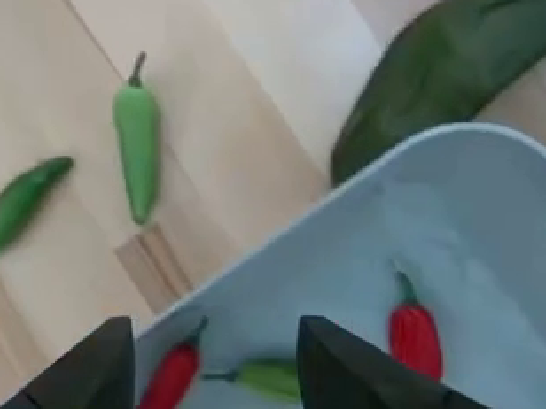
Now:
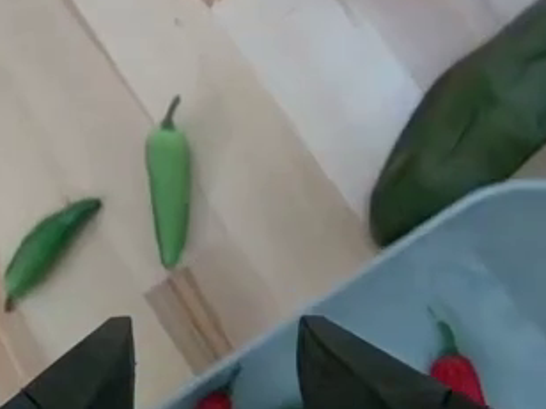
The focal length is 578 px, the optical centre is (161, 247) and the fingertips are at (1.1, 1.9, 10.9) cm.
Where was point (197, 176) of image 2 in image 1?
[165, 134]
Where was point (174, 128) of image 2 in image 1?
[141, 85]
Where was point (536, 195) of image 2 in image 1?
[473, 136]
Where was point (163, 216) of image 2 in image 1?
[133, 174]
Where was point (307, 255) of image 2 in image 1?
[270, 209]
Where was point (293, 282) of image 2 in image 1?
[256, 234]
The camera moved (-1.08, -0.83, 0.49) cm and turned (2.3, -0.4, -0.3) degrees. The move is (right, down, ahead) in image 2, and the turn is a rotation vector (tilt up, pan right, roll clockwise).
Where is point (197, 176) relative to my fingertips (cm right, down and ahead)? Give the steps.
In image 1: (165, 134)
Lens distortion: small
Without the rotation = (165, 134) rotated by (-2.3, 0.4, 0.3) degrees = (170, 158)
Parallax in x = 170 − 197 = -27 px
Pixels from centre = 170 − 161 = 9 px
Depth = (focal length × move right − pixels from centre × move ahead) / parallax = (578 × (-1.08) − 9 × 0.49) / (-27) = (-624.24 − 4.41) / (-27) = -628.65 / (-27) = 23.3 cm
Right of the camera = (x − centre x) × depth / focal length = (197 − 161) × 23.3 / 578 = 1.5 cm
Down from the camera = (y − centre y) × depth / focal length = (176 − 247) × 23.3 / 578 = -2.9 cm
Offset = (right, down, depth) − fingertips = (1.5, -2.9, 23.3) − (1.1, 1.9, 10.9) = (0.4, -4.8, 12.4) cm
Between the fingers? no
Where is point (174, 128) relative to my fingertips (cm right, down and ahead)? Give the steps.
In image 1: (141, 85)
Lens distortion: small
Without the rotation = (141, 85) rotated by (-2.3, 0.4, 0.3) degrees = (146, 110)
Parallax in x = 146 − 174 = -28 px
Pixels from centre = 146 − 161 = -15 px
Depth = (focal length × move right − pixels from centre × move ahead) / parallax = (578 × (-1.08) − (-15) × 0.49) / (-28) = (-624.24 − (-7.35)) / (-28) = -616.89 / (-28) = 22.0 cm
Right of the camera = (x − centre x) × depth / focal length = (174 − 161) × 22.0 / 578 = 0.5 cm
Down from the camera = (y − centre y) × depth / focal length = (128 − 247) × 22.0 / 578 = -4.5 cm
Offset = (right, down, depth) − fingertips = (0.5, -4.5, 22.0) − (1.1, 1.9, 10.9) = (-0.6, -6.4, 11.1) cm
Between the fingers? no
